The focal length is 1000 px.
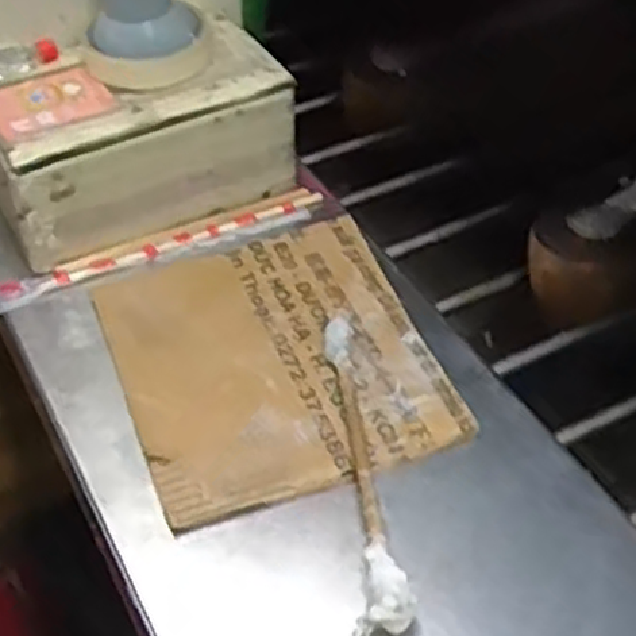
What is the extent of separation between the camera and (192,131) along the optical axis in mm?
632

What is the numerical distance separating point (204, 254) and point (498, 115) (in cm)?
29.6

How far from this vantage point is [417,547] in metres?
0.500

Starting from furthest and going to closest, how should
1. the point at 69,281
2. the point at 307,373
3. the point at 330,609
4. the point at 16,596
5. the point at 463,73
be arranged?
the point at 16,596 → the point at 463,73 → the point at 69,281 → the point at 307,373 → the point at 330,609

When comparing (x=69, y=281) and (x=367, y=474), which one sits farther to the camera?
(x=69, y=281)

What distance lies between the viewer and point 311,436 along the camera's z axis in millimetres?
544

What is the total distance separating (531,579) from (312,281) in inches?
9.15

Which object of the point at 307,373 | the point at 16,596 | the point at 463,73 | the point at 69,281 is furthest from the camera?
the point at 16,596

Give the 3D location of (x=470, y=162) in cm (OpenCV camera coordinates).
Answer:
(12.3, -12.6, 80.3)

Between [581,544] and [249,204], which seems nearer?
[581,544]

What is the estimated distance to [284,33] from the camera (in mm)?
807

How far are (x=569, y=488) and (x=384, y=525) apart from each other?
0.104 m

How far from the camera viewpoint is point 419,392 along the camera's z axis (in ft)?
1.862

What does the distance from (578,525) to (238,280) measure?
0.832ft

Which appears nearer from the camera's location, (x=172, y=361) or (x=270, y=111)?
(x=172, y=361)

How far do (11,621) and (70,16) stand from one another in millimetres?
679

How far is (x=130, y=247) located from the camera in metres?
0.656

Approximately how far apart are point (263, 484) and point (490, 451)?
12.6 centimetres

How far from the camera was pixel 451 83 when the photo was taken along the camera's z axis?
0.823 metres

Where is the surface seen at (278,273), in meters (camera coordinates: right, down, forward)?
(-0.025, -0.029, 0.636)

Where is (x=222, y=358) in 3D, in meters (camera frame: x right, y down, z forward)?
(-0.056, 0.024, 0.582)

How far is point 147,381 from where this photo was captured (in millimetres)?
568

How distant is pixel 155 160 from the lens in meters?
0.630
